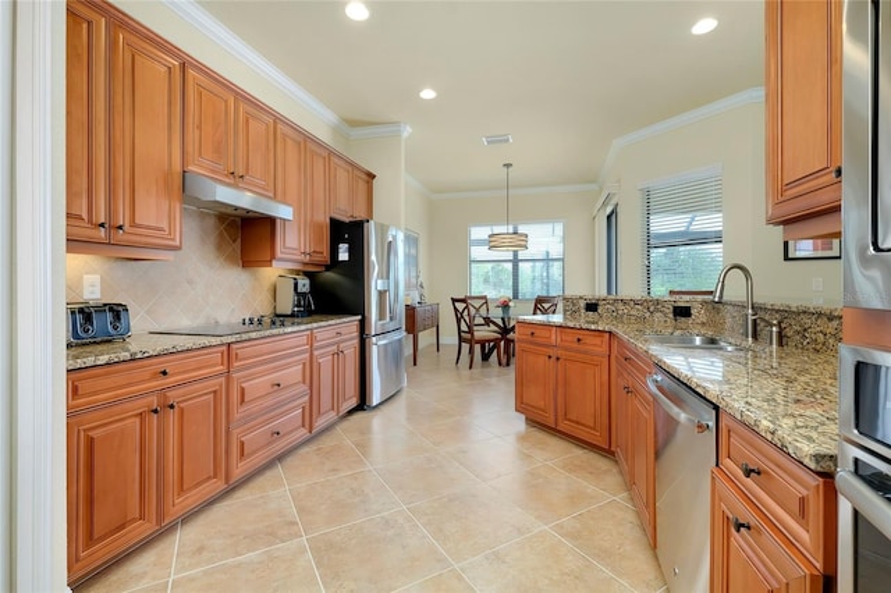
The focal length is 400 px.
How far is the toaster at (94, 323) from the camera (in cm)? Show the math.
Edges: (66, 324), (130, 318)
Actual size ≈ 29.1 cm
Apparent size = √((130 − 66)² + (324 − 318)²) = 64 px
Distance from the camera = focal length × actual size ÷ apparent size = 400 × 29.1 ÷ 64 = 181.9 cm
